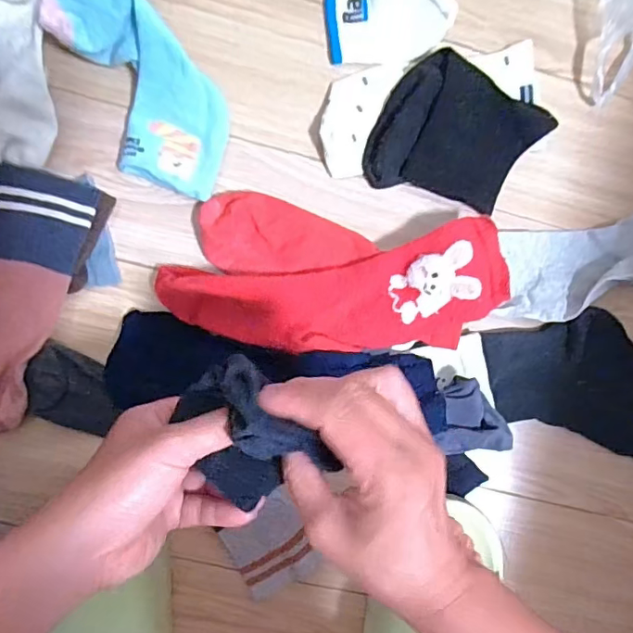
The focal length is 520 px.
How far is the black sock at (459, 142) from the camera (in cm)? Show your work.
Edge pixels: (461, 55), (373, 188)
Actual span ≈ 13.4 cm
Apparent span = √((461 − 373)² + (188 − 55)²) = 159 px
Distance = focal length × actual span / apparent span = 520 × 13.4 / 159 = 43.8 cm
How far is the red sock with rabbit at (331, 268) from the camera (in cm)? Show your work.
Edge pixels: (162, 265), (507, 301)
Actual span ≈ 29.1 cm
Apparent span = √((507 − 162)² + (301 − 265)²) = 347 px
Distance = focal length × actual span / apparent span = 520 × 29.1 / 347 = 43.6 cm
